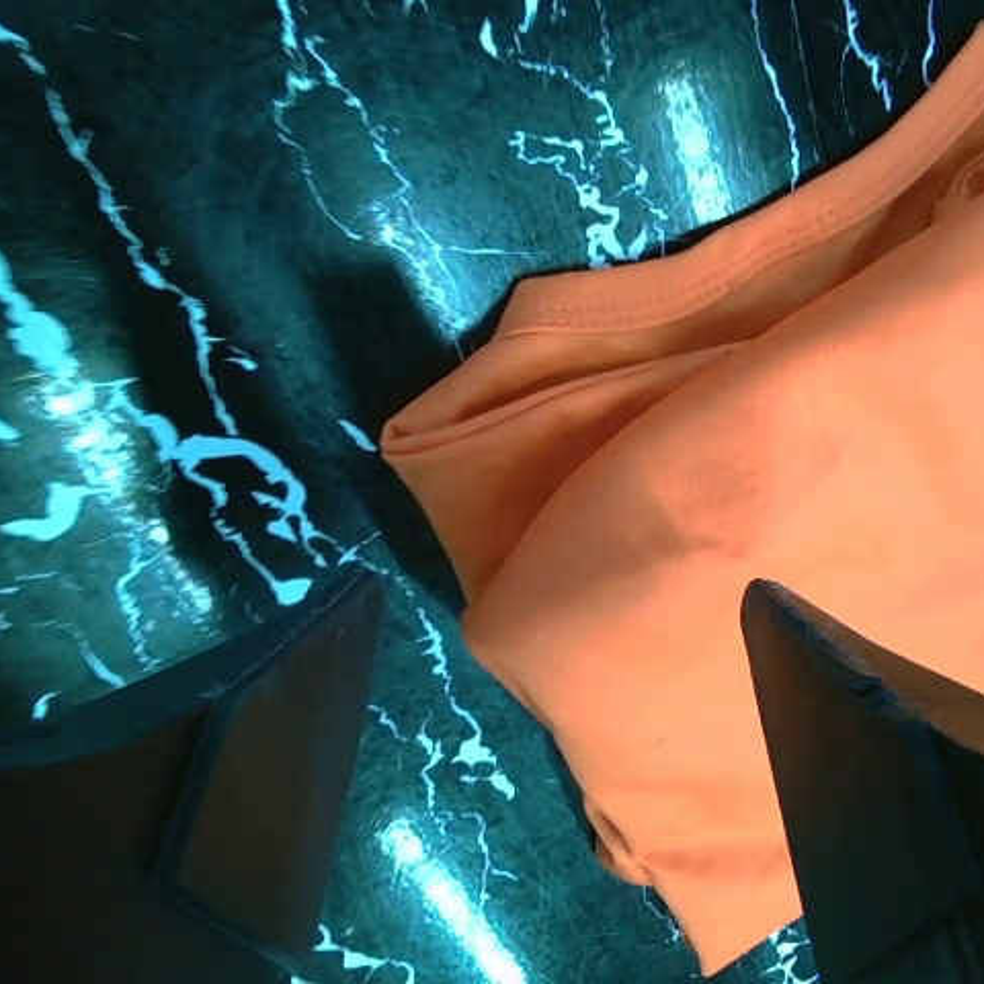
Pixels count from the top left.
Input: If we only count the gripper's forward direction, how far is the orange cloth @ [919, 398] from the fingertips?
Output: approximately 2.4 inches
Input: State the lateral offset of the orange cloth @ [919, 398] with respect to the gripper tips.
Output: right: 3.3 inches
